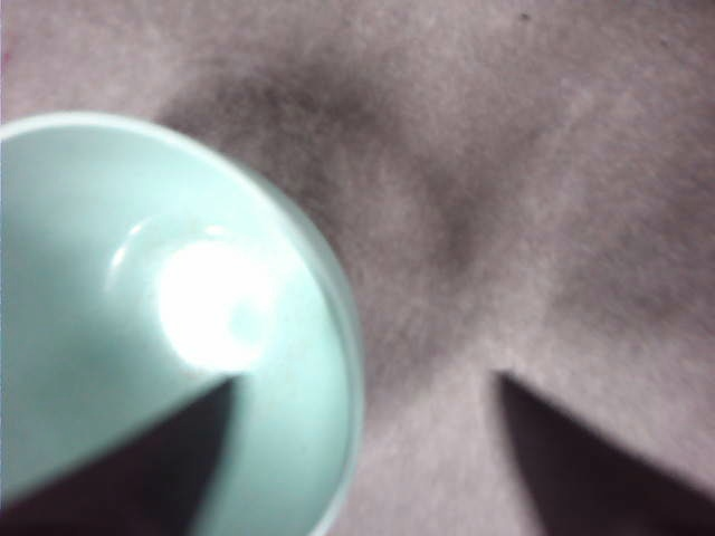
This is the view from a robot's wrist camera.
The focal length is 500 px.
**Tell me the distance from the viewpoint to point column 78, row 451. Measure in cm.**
15.2 cm.

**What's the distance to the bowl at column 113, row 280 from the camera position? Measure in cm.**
15.7 cm.

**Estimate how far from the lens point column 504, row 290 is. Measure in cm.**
14.7 cm.

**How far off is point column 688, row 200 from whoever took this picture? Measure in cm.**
13.2 cm.

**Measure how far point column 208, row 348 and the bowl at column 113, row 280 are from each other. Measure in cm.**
3.6 cm.

